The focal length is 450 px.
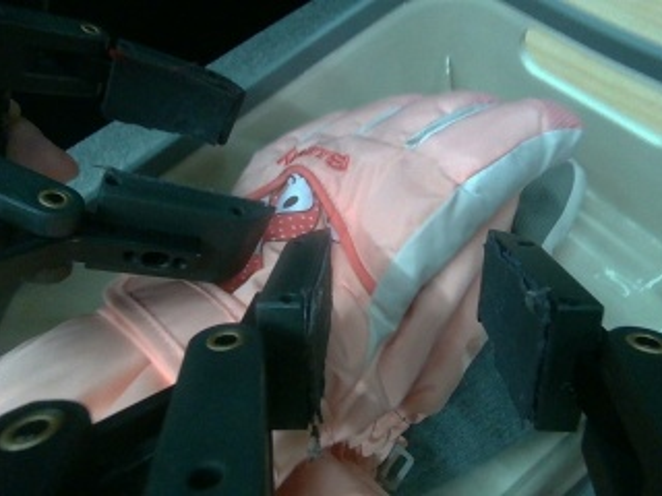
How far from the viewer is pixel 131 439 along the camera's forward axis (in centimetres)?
6.4

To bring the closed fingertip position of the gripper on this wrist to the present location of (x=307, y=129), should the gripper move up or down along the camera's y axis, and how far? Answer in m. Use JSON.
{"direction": "up", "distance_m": 0.051}

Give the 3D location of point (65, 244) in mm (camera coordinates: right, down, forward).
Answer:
(-56, -1, 99)

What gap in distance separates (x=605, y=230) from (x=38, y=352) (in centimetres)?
22.6

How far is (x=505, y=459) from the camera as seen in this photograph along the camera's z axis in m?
0.179

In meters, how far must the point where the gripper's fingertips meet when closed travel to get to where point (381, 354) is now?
0.020

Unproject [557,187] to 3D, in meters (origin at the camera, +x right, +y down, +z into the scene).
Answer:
(0.089, -0.024, 0.171)

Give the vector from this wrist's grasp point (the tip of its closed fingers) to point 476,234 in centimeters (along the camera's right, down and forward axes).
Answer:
(2.1, -1.0, 0.4)

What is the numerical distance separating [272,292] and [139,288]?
0.053 m

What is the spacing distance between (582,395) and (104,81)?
154 millimetres

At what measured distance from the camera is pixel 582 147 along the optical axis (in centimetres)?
20.6

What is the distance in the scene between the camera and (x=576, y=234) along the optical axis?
0.213m

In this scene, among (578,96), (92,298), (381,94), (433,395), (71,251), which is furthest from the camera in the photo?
(381,94)

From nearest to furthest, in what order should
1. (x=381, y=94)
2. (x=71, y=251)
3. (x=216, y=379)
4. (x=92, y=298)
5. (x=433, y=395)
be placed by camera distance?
(x=216, y=379) → (x=71, y=251) → (x=433, y=395) → (x=92, y=298) → (x=381, y=94)

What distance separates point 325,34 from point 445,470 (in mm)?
197

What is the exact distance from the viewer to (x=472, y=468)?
0.592ft

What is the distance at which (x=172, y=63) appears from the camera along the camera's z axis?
14.7 centimetres

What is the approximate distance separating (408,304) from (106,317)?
0.231 ft

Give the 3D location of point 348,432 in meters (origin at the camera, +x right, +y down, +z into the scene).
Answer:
(0.004, 0.045, 0.109)

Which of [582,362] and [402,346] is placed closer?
[582,362]

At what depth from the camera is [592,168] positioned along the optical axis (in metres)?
0.208

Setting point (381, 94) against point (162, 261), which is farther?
point (381, 94)

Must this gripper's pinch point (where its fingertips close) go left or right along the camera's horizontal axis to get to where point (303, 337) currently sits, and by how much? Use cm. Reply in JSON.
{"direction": "left", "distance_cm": 2.1}

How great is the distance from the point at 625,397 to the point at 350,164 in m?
0.087

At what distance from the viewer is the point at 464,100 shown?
0.149 meters

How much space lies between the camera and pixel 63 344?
101mm

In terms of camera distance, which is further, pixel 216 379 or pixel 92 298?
pixel 92 298
